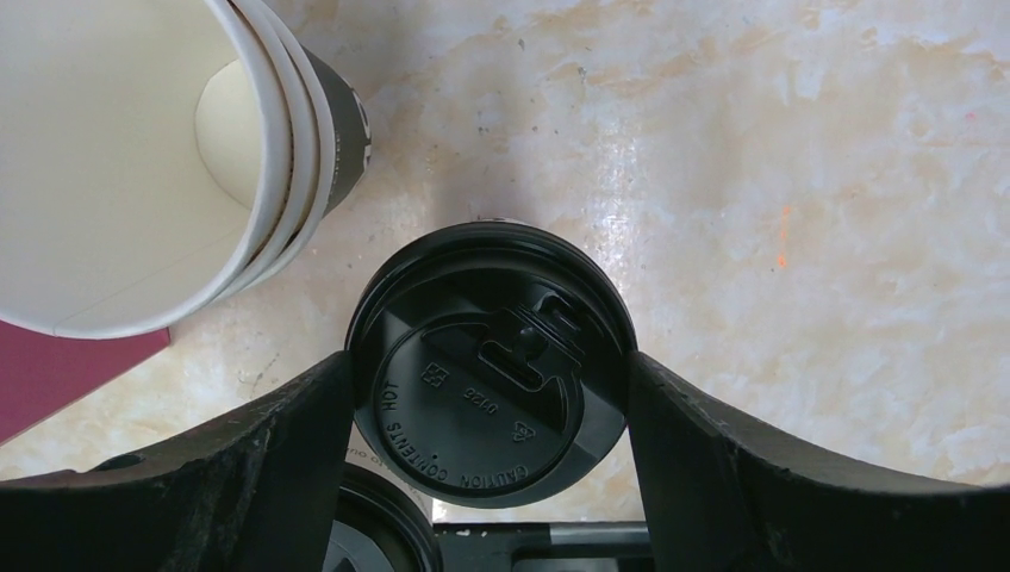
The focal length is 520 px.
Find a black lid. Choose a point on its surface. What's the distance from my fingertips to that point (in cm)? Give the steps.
Where the fingertips would meet: at (491, 360), depth ≈ 14.9 cm
Black lid: at (492, 333), depth ≈ 13.5 cm
Ahead = object depth - fingertip depth = 13.5 - 14.9 = -1.4 cm
Right of the fingertips ≈ 0.1 cm
Down from the fingertips ≈ -0.9 cm
Straight-line distance = √(ahead² + right² + down²) = √((-1.4)² + 0.1² + (-0.9)²) = 1.7 cm
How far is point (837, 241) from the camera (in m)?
0.258
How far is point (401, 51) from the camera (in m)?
0.231
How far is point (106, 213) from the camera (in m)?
0.149
